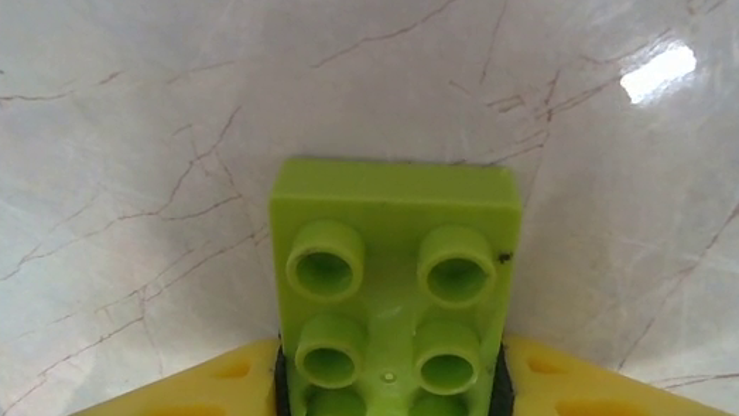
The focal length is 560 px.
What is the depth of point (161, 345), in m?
0.10
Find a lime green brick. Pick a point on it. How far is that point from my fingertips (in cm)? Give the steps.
Where the fingertips would meet: at (388, 370), depth: about 9.3 cm
Lime green brick: at (396, 251), depth: about 7.2 cm
Ahead = object depth - fingertip depth = 7.2 - 9.3 = -2.1 cm
Right of the fingertips: about 0.1 cm
Down from the fingertips: about -2.3 cm
Total distance = sqrt(ahead^2 + right^2 + down^2) = sqrt((-2.1)^2 + 0.1^2 + (-2.3)^2) = 3.1 cm
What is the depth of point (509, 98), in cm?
7.1
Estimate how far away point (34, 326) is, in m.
0.10
